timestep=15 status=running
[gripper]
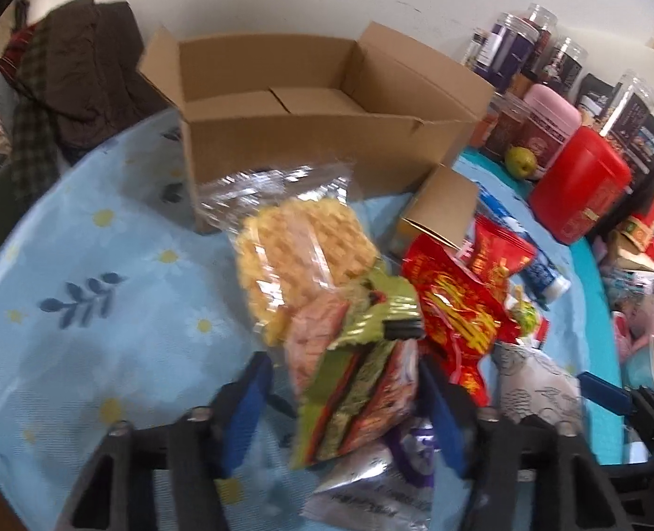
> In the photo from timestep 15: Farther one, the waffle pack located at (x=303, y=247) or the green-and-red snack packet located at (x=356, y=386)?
the waffle pack
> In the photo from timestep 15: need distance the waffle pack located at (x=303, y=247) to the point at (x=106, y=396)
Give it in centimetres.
13.8 centimeters
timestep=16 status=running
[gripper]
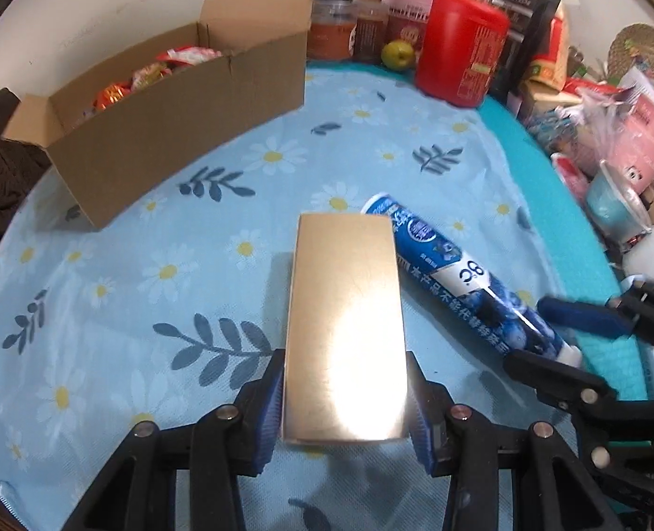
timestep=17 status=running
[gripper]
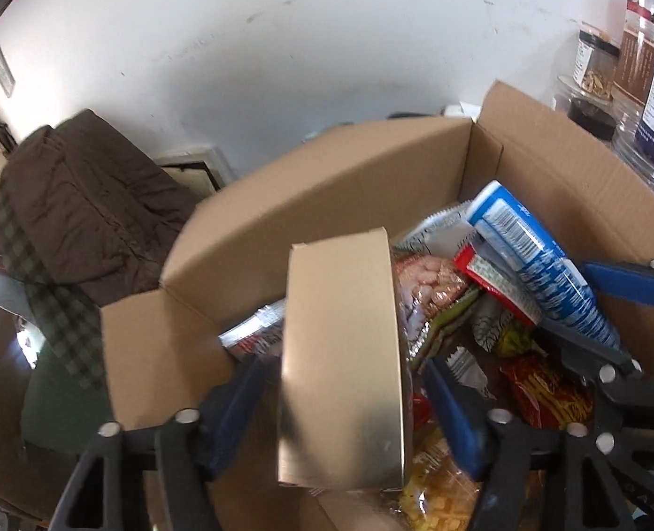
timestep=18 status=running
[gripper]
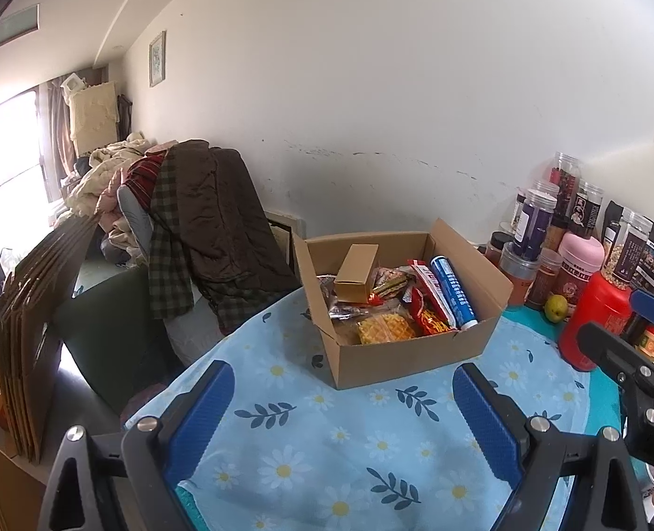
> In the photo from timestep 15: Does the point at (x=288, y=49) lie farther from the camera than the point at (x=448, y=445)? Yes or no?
yes
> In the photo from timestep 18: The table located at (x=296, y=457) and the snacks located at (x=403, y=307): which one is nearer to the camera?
the table
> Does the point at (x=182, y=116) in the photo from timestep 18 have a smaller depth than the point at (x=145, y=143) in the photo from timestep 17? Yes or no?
no
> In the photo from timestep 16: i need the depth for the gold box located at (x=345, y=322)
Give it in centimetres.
9.6 centimeters
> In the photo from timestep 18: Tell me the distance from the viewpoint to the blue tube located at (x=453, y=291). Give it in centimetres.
42.2 centimeters
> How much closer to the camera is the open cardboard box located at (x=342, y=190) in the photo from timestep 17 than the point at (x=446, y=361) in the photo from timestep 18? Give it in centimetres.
19.4 centimeters
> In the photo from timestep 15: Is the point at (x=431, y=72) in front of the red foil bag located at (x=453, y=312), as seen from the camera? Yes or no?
no
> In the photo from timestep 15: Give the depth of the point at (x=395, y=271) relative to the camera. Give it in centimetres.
19.7 centimeters
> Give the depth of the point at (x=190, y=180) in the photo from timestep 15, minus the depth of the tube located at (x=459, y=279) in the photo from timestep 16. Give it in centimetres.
2.3 centimeters
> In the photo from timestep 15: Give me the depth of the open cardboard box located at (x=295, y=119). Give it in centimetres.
13.8 centimeters
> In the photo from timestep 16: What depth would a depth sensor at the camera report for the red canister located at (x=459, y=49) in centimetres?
24.0 centimeters
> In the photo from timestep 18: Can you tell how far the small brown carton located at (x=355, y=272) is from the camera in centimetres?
40.0 centimeters
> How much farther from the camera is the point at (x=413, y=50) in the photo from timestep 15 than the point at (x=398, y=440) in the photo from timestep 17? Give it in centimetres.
17.2 centimeters
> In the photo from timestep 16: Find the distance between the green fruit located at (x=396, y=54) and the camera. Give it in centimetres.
33.6 centimeters
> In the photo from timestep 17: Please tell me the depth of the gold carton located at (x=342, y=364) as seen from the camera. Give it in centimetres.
9.4 centimeters
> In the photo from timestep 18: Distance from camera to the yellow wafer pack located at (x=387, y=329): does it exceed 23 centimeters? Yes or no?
yes
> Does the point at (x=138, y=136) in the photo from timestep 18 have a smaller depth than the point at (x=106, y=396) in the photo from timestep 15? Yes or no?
no
